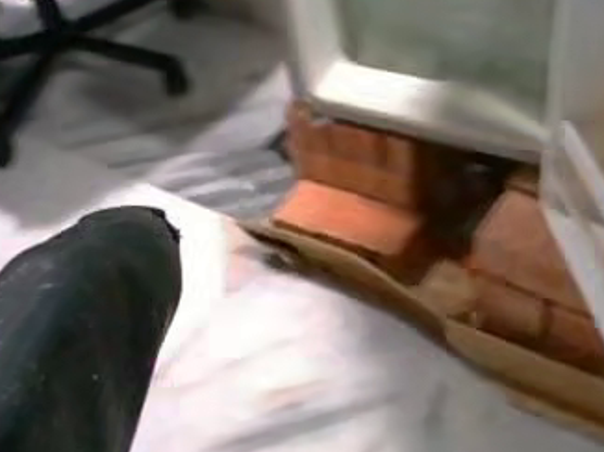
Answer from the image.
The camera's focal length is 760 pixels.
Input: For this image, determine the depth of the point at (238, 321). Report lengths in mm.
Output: 1032 millimeters.
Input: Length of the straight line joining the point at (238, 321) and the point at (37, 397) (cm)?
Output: 97.5 centimeters.
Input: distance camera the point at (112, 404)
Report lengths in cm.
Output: 8.0 centimeters.
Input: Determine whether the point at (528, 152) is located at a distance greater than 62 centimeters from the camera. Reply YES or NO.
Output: YES.
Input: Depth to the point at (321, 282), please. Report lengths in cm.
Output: 105.2 centimeters.
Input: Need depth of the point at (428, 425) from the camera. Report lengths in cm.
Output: 88.1 centimeters.
